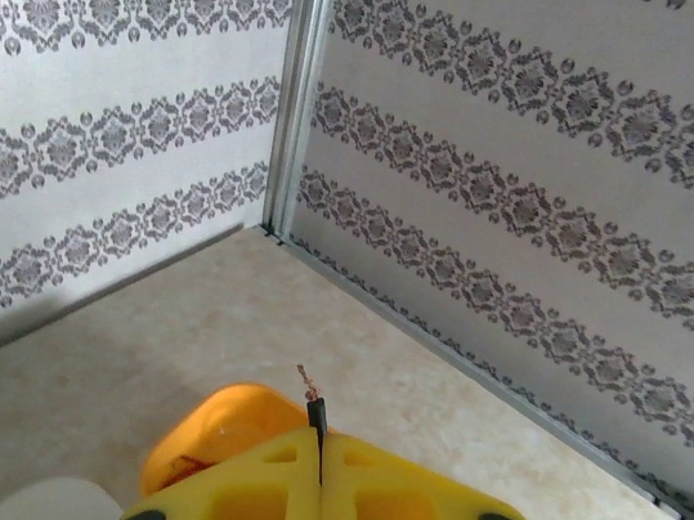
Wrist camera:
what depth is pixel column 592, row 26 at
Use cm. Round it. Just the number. 51
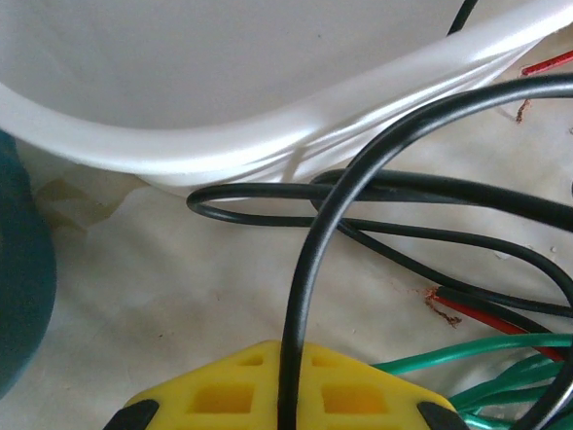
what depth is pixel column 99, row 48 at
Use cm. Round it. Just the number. 13
